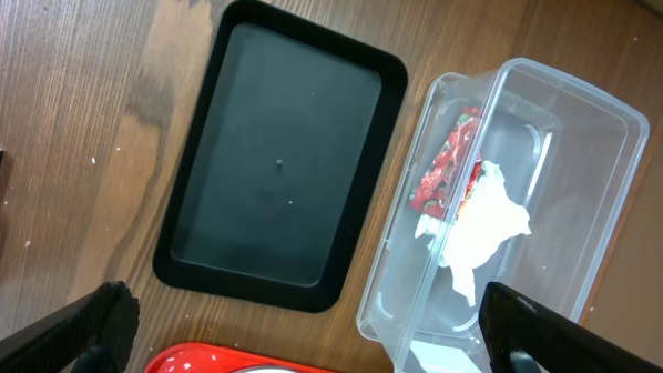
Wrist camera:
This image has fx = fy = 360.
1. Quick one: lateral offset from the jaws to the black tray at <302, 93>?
Compared with the fingertips, the black tray at <302, 93> sits off to the side by 8 millimeters to the left.
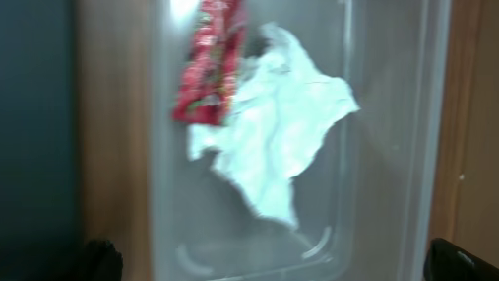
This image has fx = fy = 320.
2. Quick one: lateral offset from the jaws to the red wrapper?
Compared with the fingertips, the red wrapper sits off to the side by 48 millimeters to the left.
